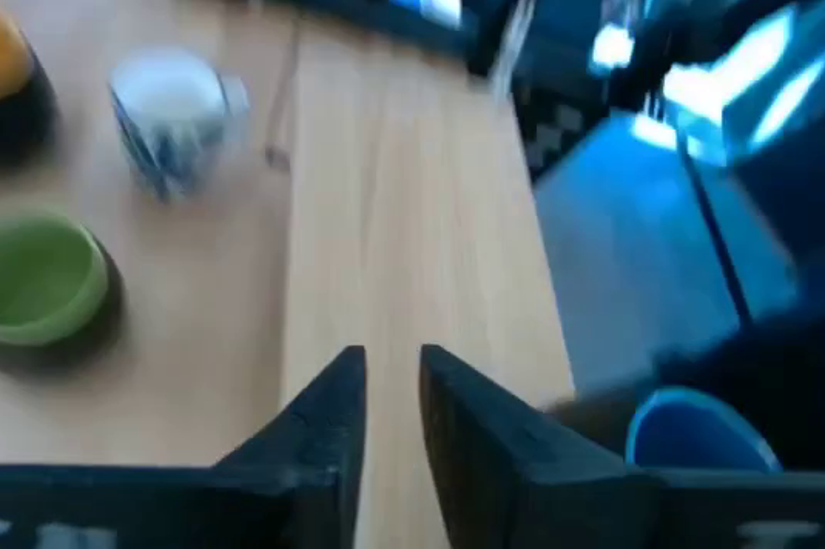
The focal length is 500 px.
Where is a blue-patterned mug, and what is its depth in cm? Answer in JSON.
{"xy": [179, 102], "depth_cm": 39.4}
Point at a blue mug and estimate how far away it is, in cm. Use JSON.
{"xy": [690, 432], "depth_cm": 22.5}
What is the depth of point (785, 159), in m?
2.004
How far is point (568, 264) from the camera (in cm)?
176.9
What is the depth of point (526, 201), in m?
0.414
